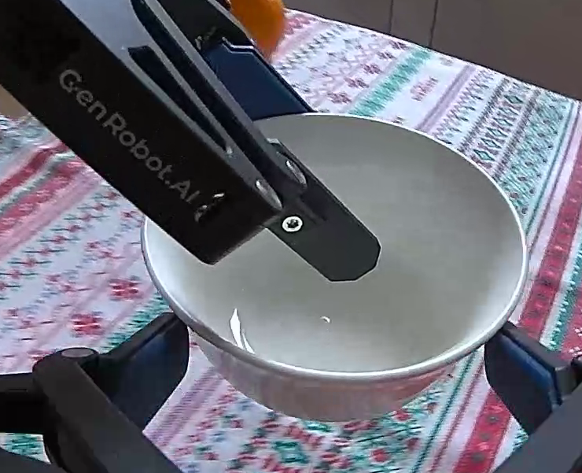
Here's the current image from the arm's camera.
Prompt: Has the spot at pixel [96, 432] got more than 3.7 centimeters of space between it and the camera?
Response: yes

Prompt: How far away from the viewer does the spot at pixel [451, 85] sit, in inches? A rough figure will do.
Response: 18 inches

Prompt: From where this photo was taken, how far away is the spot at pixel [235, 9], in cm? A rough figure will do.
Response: 41 centimeters

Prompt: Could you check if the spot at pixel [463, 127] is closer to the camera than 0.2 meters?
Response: no

